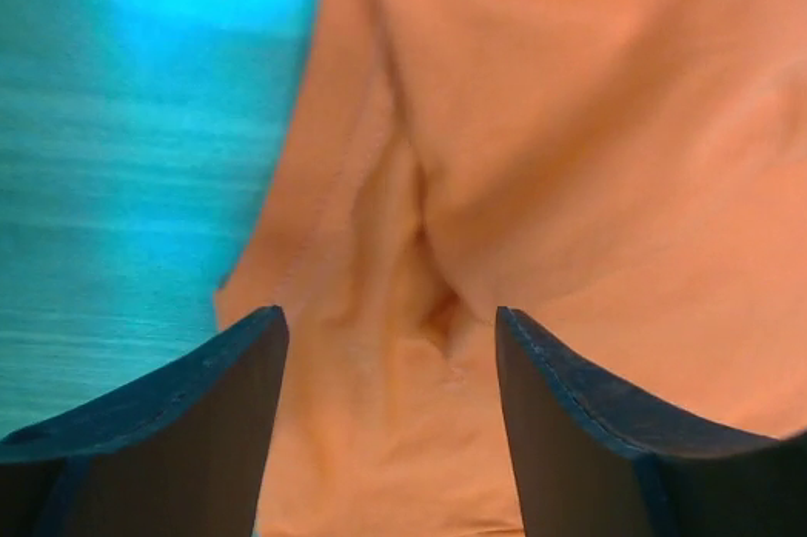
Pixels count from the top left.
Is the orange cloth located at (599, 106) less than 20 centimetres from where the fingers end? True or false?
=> True.
